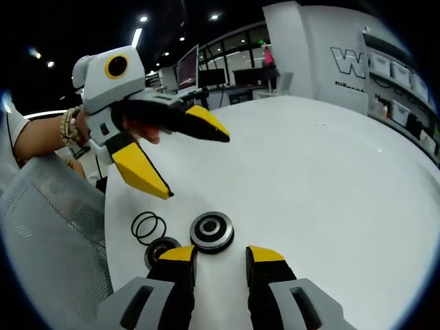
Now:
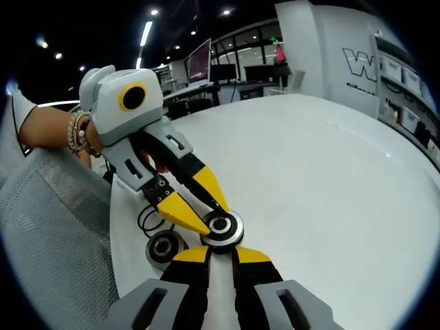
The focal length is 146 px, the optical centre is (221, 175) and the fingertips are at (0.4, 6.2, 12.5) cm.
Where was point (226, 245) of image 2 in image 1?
[215, 246]
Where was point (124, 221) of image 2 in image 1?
[118, 229]
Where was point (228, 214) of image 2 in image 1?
[218, 216]
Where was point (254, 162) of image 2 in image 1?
[244, 164]
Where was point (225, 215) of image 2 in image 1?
[215, 218]
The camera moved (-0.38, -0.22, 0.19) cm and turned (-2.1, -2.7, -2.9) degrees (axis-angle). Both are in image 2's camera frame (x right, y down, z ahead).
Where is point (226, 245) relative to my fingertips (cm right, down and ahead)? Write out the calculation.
Same point in image 1: (215, 246)
Lens distortion: small
Without the rotation = (215, 246) rotated by (2.1, 2.7, 2.9) degrees = (219, 239)
Shift in x = 219 - 226 = -7 px, too small to triangulate
Depth by eye ≈ 11.4 cm
Right of the camera ≈ 0.4 cm
Down from the camera ≈ 6.0 cm
From the fingertips = (right, down, depth) - fingertips = (0.4, 6.0, 11.4) - (0.4, 6.2, 12.5) = (0.0, -0.2, -1.1) cm
Would closing now pinch that exact spot? yes
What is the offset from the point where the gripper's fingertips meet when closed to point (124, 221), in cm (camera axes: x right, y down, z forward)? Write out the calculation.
Same point in image 1: (118, 229)
Lens distortion: too large to triangulate
Depth by eye ≈ 16.5 cm
Right of the camera ≈ -13.8 cm
Down from the camera ≈ 6.4 cm
From the fingertips = (right, down, depth) - fingertips = (-13.8, 6.4, 16.5) - (0.4, 6.2, 12.5) = (-14.2, 0.2, 4.0) cm
Would closing now pinch that exact spot? no
